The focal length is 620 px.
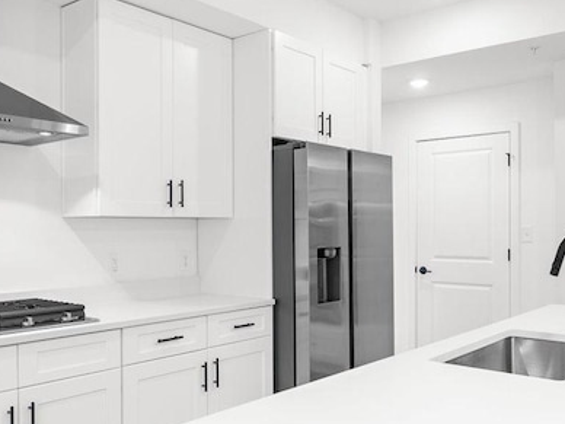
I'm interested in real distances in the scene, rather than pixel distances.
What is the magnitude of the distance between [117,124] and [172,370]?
3.94ft

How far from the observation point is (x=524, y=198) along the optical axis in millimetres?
4745

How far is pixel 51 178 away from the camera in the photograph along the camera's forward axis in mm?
3068

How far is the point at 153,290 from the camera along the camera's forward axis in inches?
137

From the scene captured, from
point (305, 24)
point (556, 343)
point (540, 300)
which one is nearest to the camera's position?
point (556, 343)

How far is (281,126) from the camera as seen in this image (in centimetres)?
349

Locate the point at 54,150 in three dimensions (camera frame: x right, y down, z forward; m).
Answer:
(-1.13, -0.30, 3.08)

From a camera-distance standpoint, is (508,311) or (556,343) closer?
(556,343)

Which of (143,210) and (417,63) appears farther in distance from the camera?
(417,63)

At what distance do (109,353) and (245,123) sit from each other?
1.55 meters

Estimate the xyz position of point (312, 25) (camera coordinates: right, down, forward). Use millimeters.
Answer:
(183, -1132, 3792)

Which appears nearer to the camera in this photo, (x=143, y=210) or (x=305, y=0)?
(x=143, y=210)

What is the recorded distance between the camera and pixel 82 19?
3.01m

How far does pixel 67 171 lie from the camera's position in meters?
3.08

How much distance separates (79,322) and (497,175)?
3546mm

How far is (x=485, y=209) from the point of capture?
4.92m

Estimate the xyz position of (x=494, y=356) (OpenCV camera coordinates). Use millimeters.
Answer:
(720, 491, 2064)

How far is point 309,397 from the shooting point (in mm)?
1357

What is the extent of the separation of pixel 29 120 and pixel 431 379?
1867mm

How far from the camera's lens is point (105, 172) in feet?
9.64

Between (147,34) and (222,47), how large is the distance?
21.0 inches

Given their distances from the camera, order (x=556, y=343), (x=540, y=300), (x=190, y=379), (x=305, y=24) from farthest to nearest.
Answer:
(x=540, y=300), (x=305, y=24), (x=190, y=379), (x=556, y=343)

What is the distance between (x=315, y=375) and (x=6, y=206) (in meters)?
1.78
